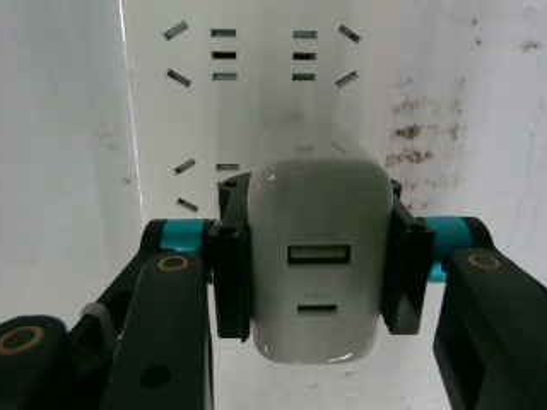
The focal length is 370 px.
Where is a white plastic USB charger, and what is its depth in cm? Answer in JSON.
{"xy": [317, 257], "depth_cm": 8.6}
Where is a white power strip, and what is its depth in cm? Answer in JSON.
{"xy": [264, 94], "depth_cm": 12.1}
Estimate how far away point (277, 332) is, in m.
0.091
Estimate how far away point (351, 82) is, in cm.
12.3
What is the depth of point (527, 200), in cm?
17.7
